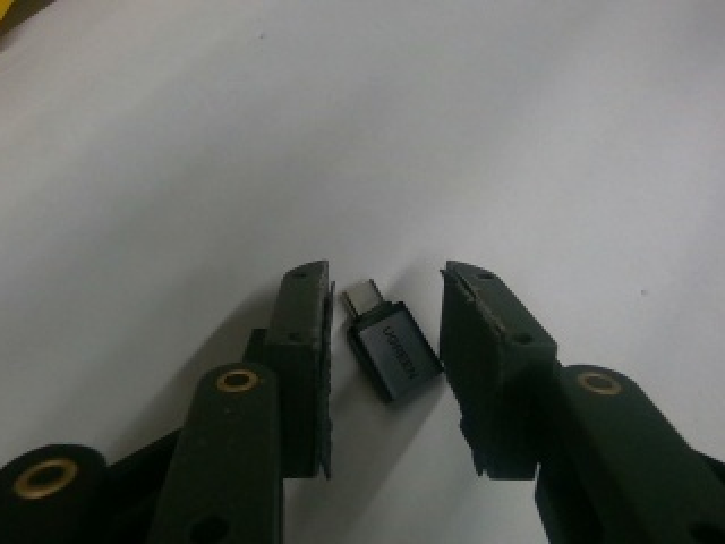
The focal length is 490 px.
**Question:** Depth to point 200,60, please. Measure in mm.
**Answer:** 140 millimetres.

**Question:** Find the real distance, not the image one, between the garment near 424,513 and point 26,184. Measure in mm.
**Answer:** No garment in view.

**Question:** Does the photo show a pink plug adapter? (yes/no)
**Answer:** No.

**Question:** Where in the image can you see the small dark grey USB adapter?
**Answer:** 397,354

